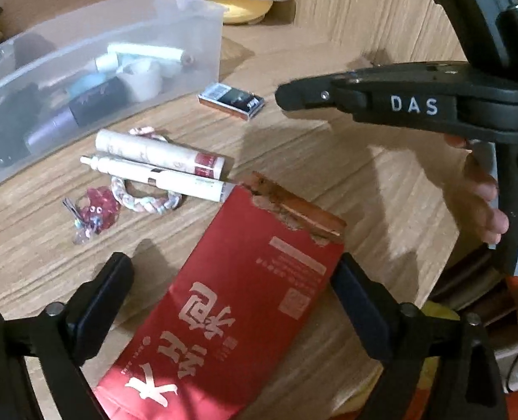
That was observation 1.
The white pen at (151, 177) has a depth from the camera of 131 mm.
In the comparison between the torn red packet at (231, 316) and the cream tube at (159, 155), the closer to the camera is the torn red packet.
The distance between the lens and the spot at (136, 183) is 143 mm.
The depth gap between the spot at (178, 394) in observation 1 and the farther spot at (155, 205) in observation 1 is 52 mm.
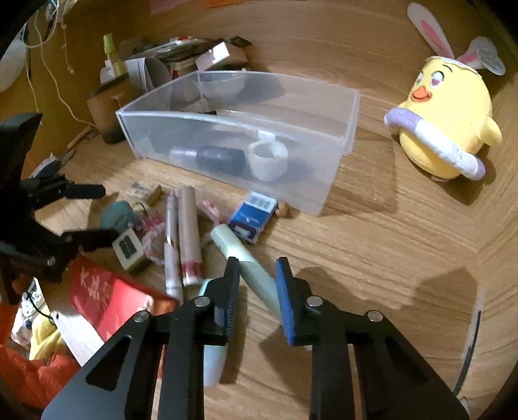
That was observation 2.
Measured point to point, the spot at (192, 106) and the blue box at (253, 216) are 243 mm apart.
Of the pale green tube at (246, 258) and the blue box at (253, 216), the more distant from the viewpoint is the blue box.
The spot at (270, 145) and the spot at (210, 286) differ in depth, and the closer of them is the spot at (210, 286).
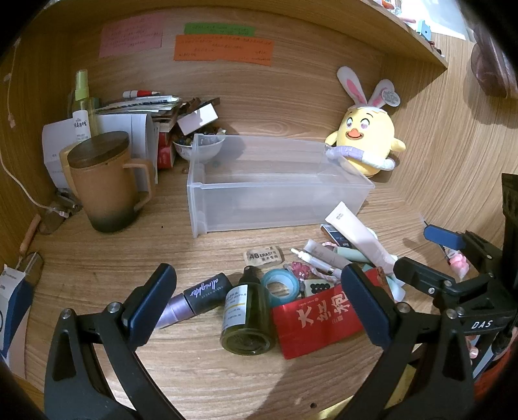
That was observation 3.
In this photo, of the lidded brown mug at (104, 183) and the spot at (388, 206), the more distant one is the spot at (388, 206).
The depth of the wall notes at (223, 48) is 304 mm.
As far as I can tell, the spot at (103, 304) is 144 mm from the camera.
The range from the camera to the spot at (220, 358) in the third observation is 135 mm.
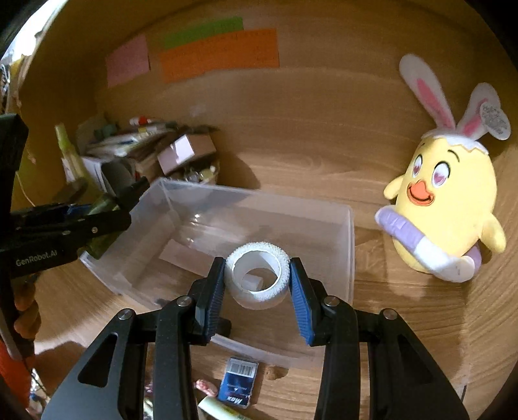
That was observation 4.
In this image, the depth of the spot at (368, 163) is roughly 268 mm.
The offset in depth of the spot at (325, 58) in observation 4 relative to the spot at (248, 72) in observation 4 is -45 mm.
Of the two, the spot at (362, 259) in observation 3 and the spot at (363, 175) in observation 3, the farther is the spot at (363, 175) in observation 3.
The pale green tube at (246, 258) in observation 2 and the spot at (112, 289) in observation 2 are 96 mm apart.
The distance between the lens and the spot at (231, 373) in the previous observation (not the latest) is 126 mm.
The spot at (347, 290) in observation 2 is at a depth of 127 mm.
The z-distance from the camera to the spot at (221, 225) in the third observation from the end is 151 mm.
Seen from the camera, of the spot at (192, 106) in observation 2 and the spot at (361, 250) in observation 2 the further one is the spot at (192, 106) in observation 2.
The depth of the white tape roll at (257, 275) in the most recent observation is 209 mm.
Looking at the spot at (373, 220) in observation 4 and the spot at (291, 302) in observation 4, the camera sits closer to the spot at (291, 302) in observation 4.
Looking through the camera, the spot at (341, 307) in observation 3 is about 161 mm away.
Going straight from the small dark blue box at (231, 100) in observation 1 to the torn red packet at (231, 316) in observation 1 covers 160 mm.
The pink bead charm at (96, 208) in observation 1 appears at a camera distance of 124 mm.
